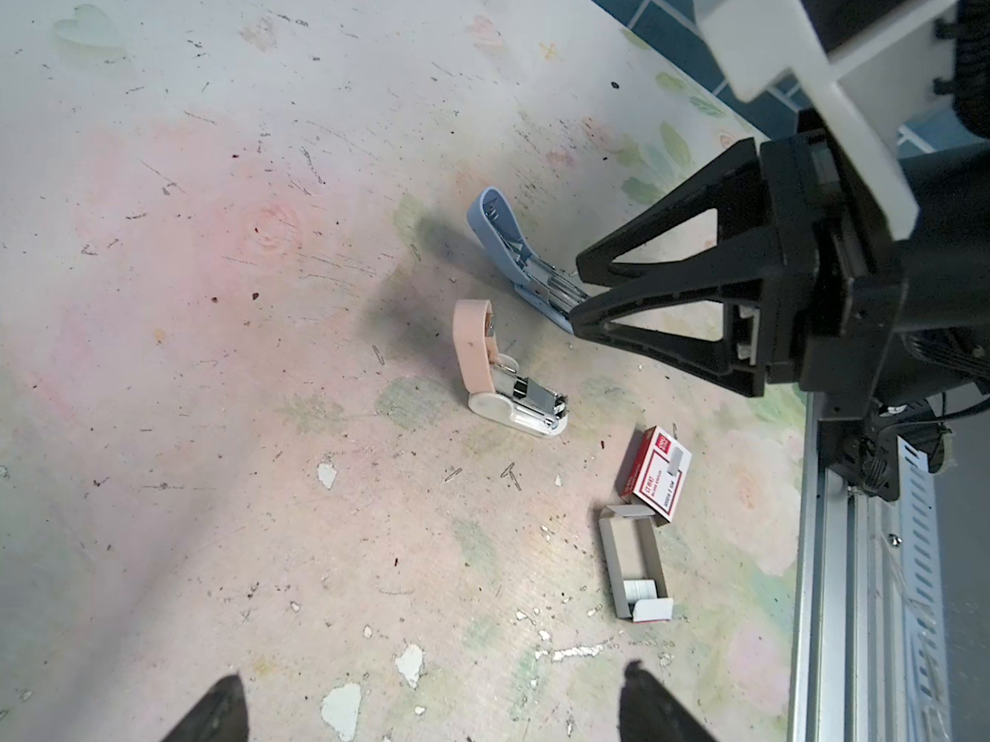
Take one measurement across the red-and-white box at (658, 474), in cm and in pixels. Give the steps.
Actual size ~ 4.9 cm
Opposite edges: (647, 506), (673, 436)
Size in pixels = sqrt((673 - 647)**2 + (506 - 436)**2) = 75 px
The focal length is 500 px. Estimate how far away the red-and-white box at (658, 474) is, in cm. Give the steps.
Distance from the camera = focal length * actual size / size in pixels = 500 * 4.9 / 75 = 32.7 cm
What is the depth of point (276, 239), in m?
0.290
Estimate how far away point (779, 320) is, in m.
0.172
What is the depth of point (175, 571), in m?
0.218
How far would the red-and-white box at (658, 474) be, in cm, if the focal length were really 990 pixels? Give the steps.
Distance from the camera = focal length * actual size / size in pixels = 990 * 4.9 / 75 = 64.7 cm
